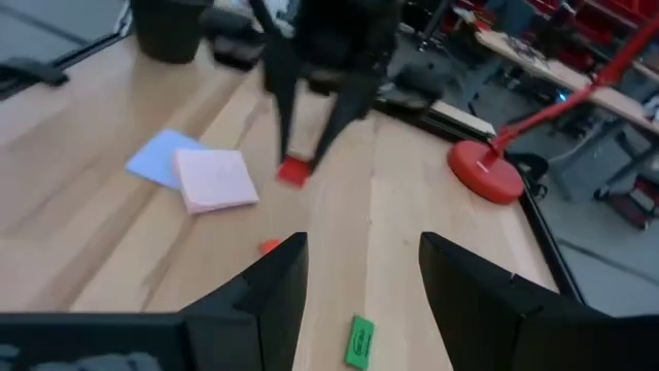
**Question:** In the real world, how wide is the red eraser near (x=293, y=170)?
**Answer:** 1.9 centimeters

